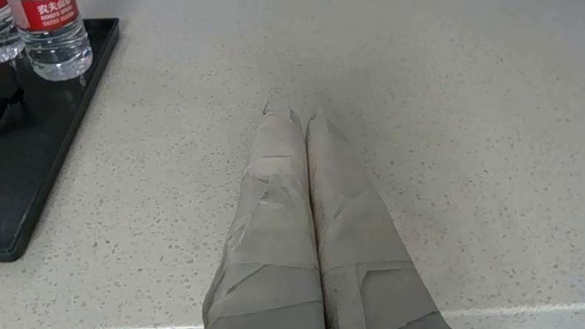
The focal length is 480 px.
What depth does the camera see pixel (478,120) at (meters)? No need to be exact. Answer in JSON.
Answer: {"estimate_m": 0.43}
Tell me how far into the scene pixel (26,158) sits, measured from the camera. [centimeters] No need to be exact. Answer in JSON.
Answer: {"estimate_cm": 40}
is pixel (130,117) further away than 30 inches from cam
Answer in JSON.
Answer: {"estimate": false}
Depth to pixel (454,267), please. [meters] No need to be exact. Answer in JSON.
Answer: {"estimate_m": 0.32}
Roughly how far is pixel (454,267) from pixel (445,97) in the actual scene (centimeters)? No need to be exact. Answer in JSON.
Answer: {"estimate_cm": 19}
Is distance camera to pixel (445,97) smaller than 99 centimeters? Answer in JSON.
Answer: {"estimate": true}
